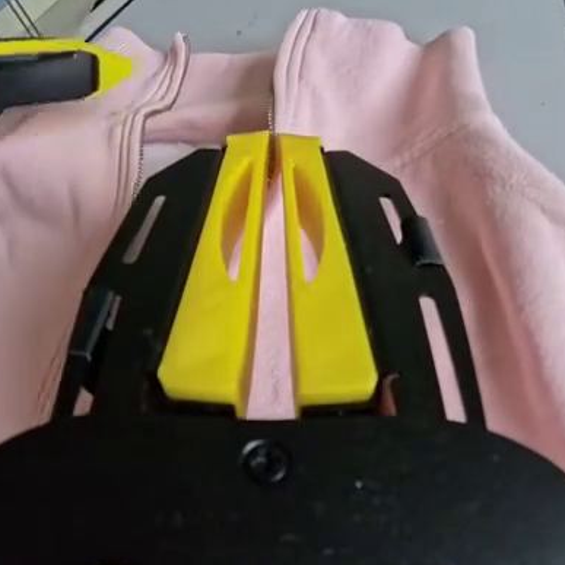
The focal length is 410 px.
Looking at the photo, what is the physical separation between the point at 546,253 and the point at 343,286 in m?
0.12

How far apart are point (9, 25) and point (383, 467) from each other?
92.27 inches

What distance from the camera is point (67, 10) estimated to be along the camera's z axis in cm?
151.7

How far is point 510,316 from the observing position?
0.16m

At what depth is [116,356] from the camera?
0.07m

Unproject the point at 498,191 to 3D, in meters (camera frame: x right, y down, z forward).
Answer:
(0.097, -0.035, 0.168)

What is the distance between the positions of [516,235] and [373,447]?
13.9 centimetres

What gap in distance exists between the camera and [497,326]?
16.4 cm

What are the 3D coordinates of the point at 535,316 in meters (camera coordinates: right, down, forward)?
(0.100, 0.019, 0.153)

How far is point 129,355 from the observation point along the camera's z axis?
0.224 ft

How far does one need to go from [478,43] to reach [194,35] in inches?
9.93

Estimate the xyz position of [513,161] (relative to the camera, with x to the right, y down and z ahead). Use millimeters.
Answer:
(107, -49, 168)

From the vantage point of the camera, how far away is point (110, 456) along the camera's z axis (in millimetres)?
55

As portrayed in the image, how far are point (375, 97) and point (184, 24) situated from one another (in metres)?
0.24

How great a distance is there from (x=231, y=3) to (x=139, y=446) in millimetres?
410

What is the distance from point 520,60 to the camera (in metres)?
0.23

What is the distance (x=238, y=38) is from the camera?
308mm

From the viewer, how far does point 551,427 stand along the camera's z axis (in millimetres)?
146
